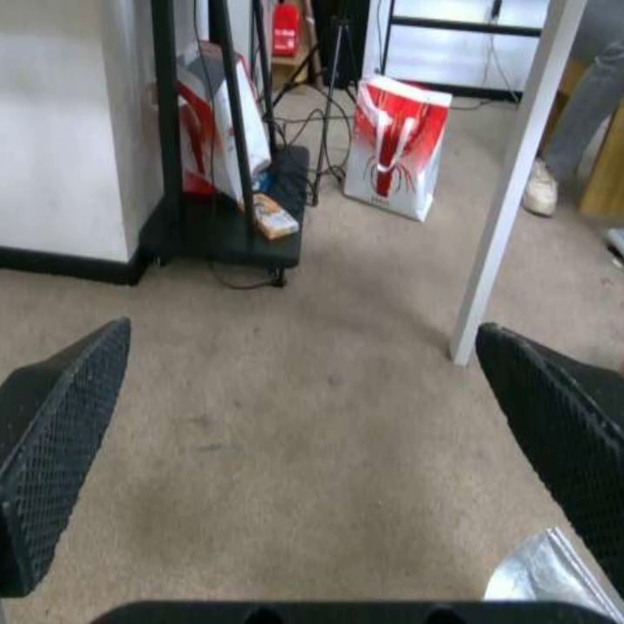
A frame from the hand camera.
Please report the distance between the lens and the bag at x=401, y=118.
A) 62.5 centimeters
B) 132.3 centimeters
B
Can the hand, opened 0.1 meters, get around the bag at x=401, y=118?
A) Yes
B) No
B
